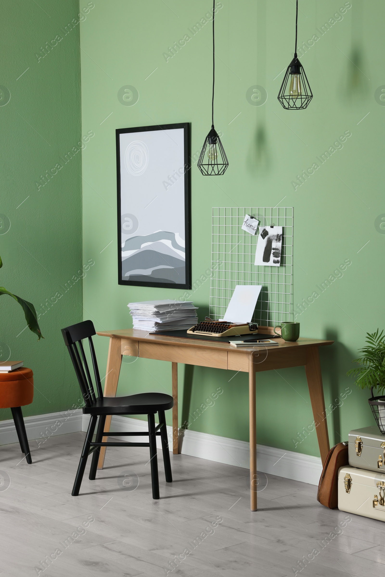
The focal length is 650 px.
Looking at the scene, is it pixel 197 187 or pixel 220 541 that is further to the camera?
pixel 197 187

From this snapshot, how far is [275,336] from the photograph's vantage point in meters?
3.36

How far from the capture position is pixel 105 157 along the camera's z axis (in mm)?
4418

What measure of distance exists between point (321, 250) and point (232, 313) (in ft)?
2.02

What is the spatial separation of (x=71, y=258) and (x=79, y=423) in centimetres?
115

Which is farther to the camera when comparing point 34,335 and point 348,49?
point 34,335

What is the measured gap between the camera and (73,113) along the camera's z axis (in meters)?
4.52

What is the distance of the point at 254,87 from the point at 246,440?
6.41 feet

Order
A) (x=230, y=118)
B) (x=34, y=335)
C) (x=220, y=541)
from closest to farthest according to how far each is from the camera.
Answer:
(x=220, y=541), (x=230, y=118), (x=34, y=335)

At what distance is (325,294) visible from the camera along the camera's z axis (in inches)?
130

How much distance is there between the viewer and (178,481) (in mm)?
3420

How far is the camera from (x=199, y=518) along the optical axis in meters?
2.89

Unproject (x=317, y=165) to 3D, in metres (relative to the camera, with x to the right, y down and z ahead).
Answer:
(0.63, -0.62, 3.30)

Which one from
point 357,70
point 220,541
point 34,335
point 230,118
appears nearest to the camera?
point 220,541

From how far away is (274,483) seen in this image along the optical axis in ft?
11.1

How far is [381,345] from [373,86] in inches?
47.5

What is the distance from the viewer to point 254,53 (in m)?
3.53

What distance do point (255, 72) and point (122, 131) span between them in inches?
42.7

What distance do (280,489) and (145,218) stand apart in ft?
6.07

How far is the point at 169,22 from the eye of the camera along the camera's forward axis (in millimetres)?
3971

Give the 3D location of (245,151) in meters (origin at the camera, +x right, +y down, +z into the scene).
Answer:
(0.29, -0.76, 3.62)

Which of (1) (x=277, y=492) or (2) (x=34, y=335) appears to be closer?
(1) (x=277, y=492)

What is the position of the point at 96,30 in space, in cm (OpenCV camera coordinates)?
(-65, -175, 443)
